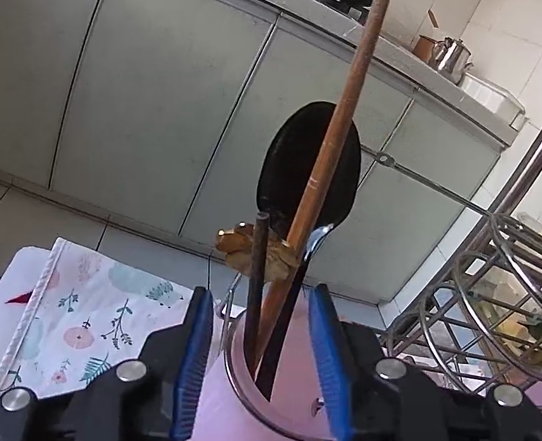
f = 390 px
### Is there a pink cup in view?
Yes

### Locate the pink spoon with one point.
Not in the image

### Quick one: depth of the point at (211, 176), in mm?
996 mm

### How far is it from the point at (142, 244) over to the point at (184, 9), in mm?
653 mm

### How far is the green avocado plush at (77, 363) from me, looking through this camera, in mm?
Not in frame

